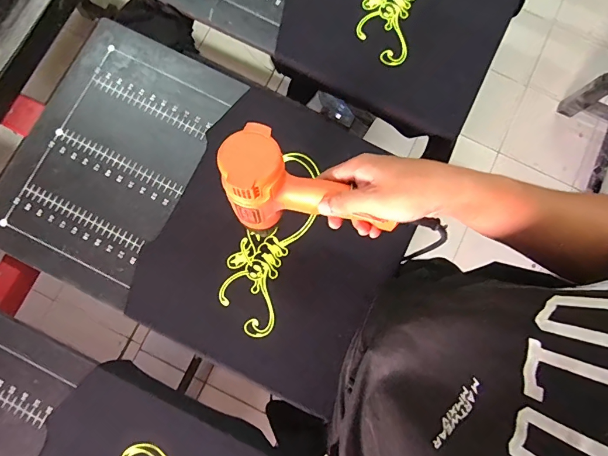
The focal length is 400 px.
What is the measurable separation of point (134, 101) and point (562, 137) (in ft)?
6.20

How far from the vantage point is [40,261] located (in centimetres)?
57.4

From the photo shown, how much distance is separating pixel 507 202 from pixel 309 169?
318 millimetres

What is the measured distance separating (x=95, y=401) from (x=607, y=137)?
1.92m

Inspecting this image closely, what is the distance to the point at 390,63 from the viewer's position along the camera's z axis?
67.3 cm

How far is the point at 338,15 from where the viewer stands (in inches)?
26.84

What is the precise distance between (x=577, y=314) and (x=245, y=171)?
0.27 metres

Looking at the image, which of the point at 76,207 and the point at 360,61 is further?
the point at 360,61

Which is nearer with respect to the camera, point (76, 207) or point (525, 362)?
point (525, 362)

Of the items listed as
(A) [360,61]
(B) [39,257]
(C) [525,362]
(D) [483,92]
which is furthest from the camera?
(D) [483,92]

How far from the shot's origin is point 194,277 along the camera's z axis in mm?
582

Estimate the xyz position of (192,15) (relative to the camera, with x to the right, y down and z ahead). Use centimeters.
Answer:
(-18.9, -35.7, 66.2)

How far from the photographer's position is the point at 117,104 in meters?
0.62

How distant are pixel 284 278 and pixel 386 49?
0.41 m

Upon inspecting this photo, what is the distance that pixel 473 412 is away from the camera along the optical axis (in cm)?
30.0

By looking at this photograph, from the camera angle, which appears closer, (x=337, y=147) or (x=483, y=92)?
(x=337, y=147)

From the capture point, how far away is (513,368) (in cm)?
28.7

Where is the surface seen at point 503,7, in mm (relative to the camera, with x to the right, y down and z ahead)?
(332, -368, 694)

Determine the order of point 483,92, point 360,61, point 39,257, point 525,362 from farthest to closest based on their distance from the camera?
point 483,92 → point 360,61 → point 39,257 → point 525,362

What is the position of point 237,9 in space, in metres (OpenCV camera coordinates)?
(-0.114, -0.367, 0.665)

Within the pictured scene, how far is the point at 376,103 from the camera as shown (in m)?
0.68

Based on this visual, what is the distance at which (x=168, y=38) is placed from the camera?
68.5 centimetres

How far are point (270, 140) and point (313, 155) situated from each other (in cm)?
27.1
